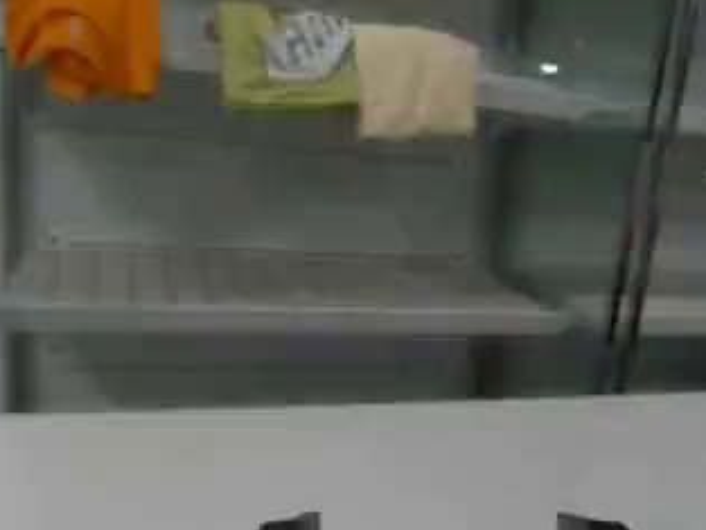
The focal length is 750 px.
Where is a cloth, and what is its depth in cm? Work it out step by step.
Pixel: (82, 12)
Edges: (7, 34), (159, 34)
Apparent size = 159 - 7 = 152 px
Physical size ≈ 17.9 cm
Depth = focal length × physical size / apparent size = 750 × 17.9 / 152 = 88.3 cm
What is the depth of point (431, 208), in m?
1.56
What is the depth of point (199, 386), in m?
1.49
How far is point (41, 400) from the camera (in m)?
1.39
